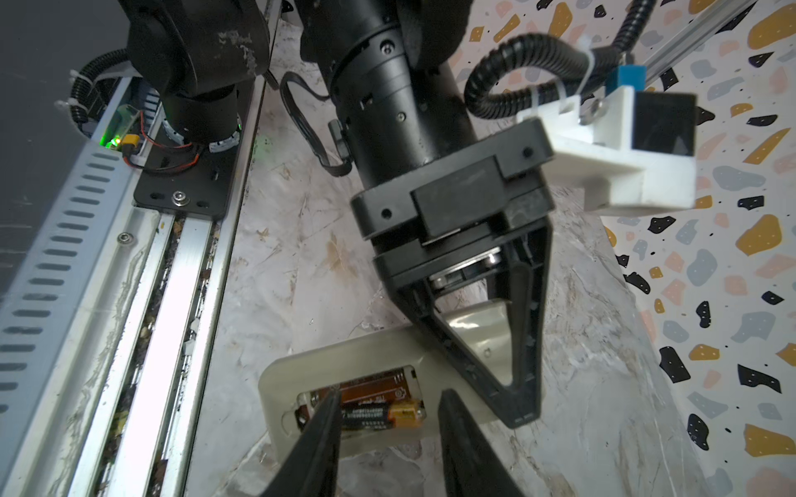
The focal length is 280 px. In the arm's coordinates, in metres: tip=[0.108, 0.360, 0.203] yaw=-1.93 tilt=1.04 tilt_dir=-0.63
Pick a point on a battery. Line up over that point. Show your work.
Battery: pixel (379, 416)
Spot straight below the gripper: (350, 408)
Error right in the picture: about 0.012 m
Error up in the picture: about -0.003 m
Picture right, in the arm's axes = (cos(yaw), sin(yaw)) = (cos(-1.93), sin(-1.93)) = (-0.352, -0.936)
Picture up, in the arm's axes = (-sin(yaw), cos(yaw)) = (0.936, -0.352)
Move = error right * picture right + error up * picture up = 0.012 * (-0.352, -0.936) + (-0.003) * (0.936, -0.352) = (-0.007, -0.010) m
Goal = tip + move = (0.108, 0.360) + (-0.007, -0.010) = (0.101, 0.350) m
Distance to move = sqrt((-0.007)^2 + (-0.010)^2) = 0.012 m
Lined up to begin with (within 0.02 m)? 0.012 < 0.02, so yes
